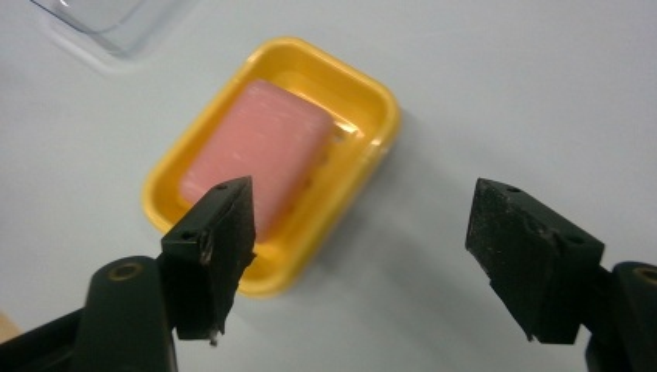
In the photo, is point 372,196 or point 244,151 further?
point 372,196

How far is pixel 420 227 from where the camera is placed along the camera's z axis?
19.5 cm

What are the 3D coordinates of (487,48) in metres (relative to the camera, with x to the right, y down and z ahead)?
(0.108, -0.092, 0.226)

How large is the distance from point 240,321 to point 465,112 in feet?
0.60

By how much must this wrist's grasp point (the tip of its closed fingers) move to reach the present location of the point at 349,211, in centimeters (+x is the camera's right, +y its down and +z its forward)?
(0.4, 0.9, 8.7)

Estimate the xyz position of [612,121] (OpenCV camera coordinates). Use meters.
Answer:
(0.177, -0.040, 0.208)

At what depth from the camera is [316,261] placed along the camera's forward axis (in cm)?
19.2

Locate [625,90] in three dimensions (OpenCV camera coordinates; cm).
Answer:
(18.9, -6.0, 21.3)

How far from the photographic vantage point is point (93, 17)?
0.820ft

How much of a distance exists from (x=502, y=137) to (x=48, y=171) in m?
0.29

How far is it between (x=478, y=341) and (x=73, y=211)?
24.9cm

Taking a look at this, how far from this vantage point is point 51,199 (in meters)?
0.21

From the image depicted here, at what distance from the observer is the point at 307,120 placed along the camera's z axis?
17.2 cm

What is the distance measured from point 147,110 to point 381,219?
17.0 cm

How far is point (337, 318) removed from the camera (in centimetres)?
18.3

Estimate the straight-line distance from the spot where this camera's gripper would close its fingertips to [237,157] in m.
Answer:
0.08

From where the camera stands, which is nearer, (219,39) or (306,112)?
(306,112)

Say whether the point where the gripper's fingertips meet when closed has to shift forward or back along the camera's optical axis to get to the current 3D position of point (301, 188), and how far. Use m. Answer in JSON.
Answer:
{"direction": "forward", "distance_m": 0.063}

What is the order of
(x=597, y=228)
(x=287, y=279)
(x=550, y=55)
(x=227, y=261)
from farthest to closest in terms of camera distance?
(x=550, y=55) → (x=597, y=228) → (x=287, y=279) → (x=227, y=261)

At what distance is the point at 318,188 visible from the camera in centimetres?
19.2

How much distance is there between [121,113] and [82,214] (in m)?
0.07

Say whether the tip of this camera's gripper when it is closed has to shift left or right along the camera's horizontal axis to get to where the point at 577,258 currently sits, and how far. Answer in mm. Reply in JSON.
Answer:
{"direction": "right", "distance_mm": 40}

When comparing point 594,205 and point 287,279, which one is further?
point 594,205

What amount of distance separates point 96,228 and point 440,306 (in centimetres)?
20.8

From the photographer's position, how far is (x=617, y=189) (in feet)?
0.64

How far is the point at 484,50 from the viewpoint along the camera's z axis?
226mm

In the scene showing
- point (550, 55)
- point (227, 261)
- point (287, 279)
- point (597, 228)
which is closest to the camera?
point (227, 261)
